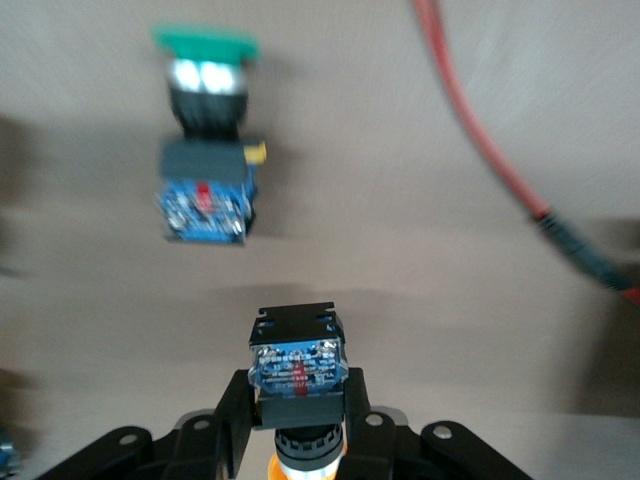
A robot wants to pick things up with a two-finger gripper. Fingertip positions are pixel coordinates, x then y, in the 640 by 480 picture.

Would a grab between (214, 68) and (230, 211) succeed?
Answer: No

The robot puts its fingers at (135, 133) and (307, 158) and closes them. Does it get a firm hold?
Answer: Yes

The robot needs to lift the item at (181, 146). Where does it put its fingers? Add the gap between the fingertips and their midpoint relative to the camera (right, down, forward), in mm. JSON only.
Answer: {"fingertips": [[152, 133], [291, 153]], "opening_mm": 59, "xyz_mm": [-43, -43, 164]}

